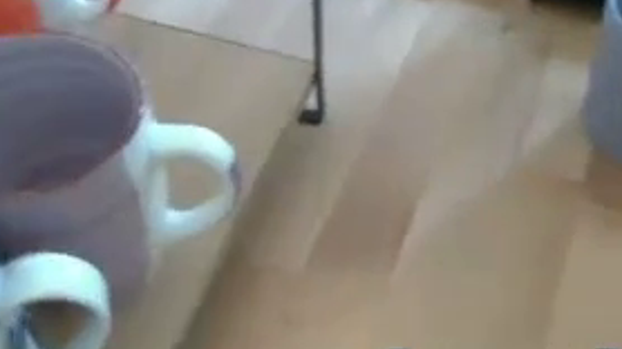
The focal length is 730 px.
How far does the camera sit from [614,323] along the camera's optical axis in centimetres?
37.9

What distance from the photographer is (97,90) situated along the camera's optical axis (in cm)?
31.7

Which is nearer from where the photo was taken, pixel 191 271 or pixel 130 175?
pixel 130 175

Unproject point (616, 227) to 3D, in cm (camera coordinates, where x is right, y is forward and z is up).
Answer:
(18.7, 42.1, -3.1)

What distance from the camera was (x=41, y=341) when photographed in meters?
0.287

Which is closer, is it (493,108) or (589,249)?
(589,249)

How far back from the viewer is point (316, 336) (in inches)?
15.19

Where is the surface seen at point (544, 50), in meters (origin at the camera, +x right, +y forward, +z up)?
(0.173, 0.527, 0.092)

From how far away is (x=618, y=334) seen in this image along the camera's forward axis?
0.374 m

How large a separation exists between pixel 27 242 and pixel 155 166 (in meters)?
0.055

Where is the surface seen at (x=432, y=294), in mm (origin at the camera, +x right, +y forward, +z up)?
(69, 398, -67)

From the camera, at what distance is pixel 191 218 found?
0.341 meters

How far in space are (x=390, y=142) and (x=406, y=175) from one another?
1.17 inches

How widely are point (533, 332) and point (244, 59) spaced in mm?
236

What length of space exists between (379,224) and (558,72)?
0.189 metres

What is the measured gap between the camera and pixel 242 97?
17.34 inches

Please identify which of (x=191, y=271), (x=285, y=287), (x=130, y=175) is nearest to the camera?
(x=130, y=175)

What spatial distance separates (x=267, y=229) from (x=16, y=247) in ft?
0.575

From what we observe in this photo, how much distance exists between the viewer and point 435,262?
1.351 feet

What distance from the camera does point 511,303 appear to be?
392 mm

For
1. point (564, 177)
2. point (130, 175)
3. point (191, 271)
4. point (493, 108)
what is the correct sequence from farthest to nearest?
point (493, 108)
point (564, 177)
point (191, 271)
point (130, 175)

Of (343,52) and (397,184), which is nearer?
(397,184)

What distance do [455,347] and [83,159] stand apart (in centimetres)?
20.3
